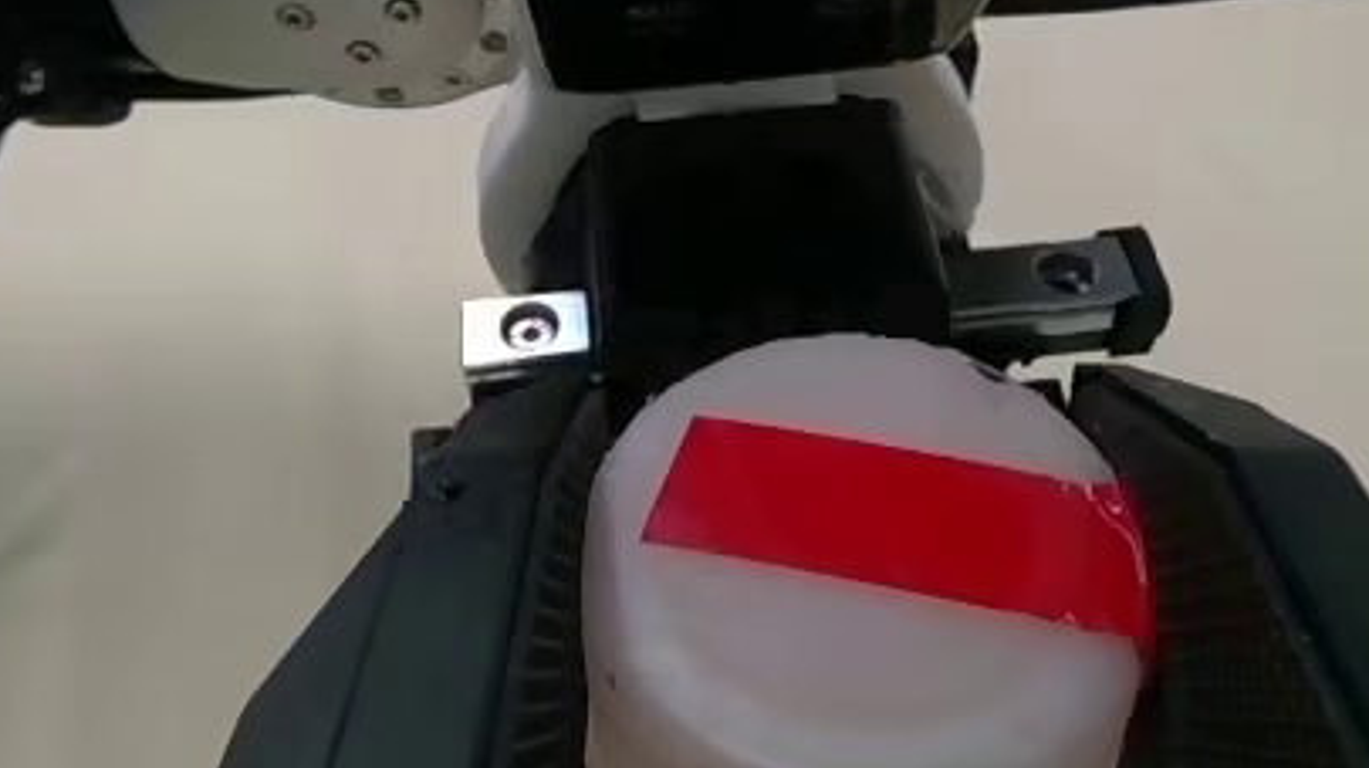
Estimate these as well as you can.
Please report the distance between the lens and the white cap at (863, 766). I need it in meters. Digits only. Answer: 0.075
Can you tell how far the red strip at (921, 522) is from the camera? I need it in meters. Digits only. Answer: 0.084
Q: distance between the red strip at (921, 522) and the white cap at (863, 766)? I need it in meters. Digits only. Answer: 0.016
